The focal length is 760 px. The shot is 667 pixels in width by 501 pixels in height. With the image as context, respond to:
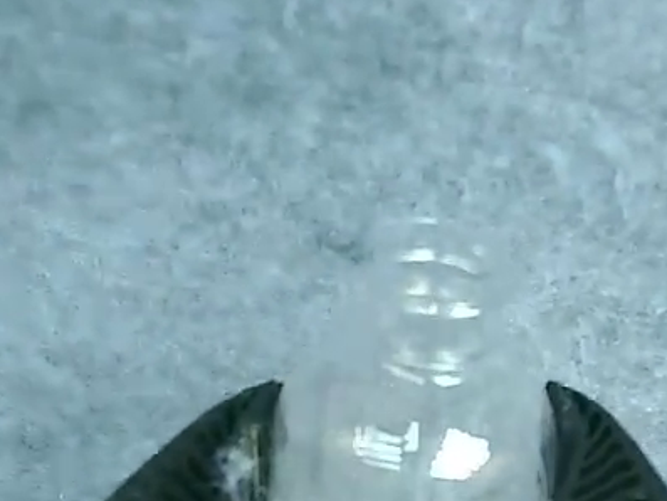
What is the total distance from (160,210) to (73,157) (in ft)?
0.069

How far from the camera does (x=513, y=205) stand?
0.161 m

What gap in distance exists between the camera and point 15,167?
6.75 inches

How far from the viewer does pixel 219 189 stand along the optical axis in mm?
168

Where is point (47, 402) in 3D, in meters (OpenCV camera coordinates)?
(-0.073, 0.039, 0.201)

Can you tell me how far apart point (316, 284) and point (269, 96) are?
0.045 m

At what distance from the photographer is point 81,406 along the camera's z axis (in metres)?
0.200

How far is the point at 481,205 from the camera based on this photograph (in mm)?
162

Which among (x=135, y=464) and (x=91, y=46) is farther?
(x=135, y=464)

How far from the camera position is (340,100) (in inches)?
6.14

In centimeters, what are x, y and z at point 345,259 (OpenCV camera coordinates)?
(0.3, 0.2, 17.2)

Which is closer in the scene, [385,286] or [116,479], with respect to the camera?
[385,286]

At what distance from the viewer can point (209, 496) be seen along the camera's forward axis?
100 millimetres

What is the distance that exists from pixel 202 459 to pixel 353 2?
9.0cm

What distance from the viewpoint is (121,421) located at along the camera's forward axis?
0.201m

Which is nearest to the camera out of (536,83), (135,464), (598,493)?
(598,493)

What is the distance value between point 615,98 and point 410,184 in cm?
4.5

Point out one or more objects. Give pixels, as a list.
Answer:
- uncapped clear plastic bottle (424, 350)
